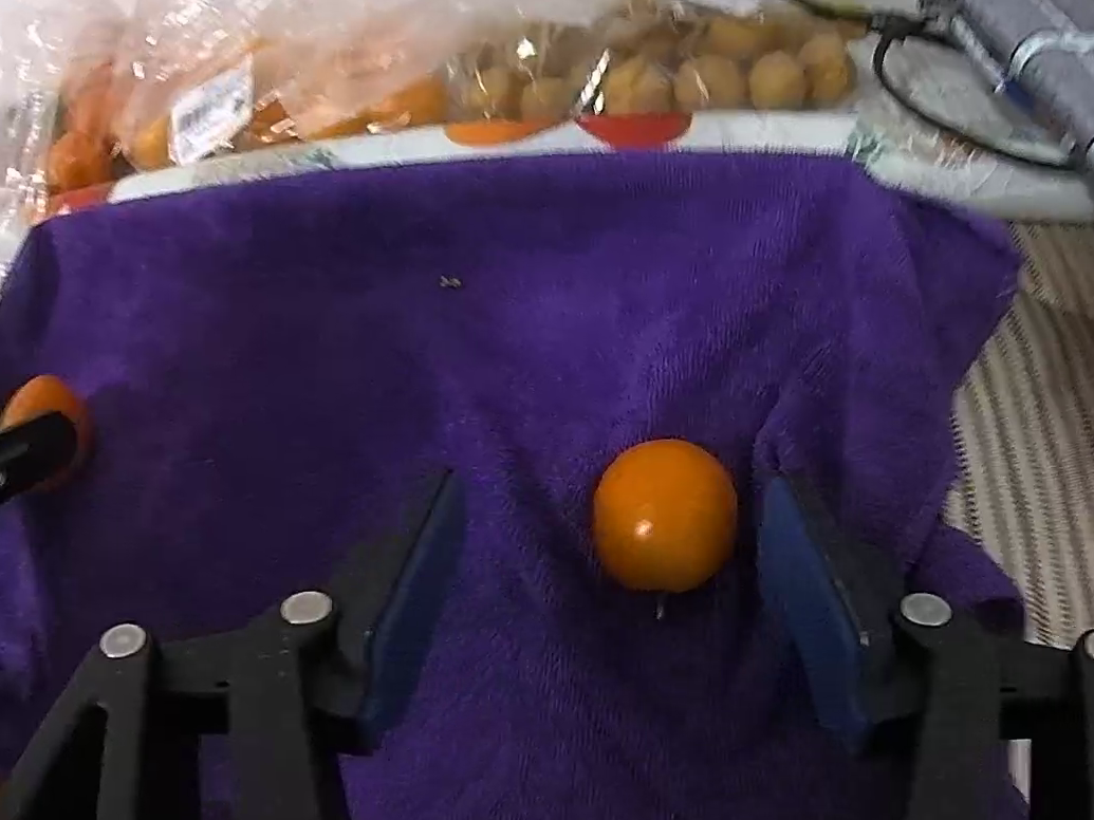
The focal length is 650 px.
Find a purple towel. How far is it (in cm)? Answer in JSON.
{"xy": [605, 781], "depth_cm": 11.4}
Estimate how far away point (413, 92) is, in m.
0.233
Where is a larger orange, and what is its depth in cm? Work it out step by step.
Position in the image: (664, 509)
Edges: (593, 515), (736, 515)
Apparent size = 736 - 593 = 143 px
Physical size ≈ 3.0 cm
Depth = focal length × physical size / apparent size = 650 × 3.0 / 143 = 13.6 cm
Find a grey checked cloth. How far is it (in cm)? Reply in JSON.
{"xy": [1045, 22], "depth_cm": 17.1}
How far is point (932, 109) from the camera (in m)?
0.202
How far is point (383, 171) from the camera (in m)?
0.190
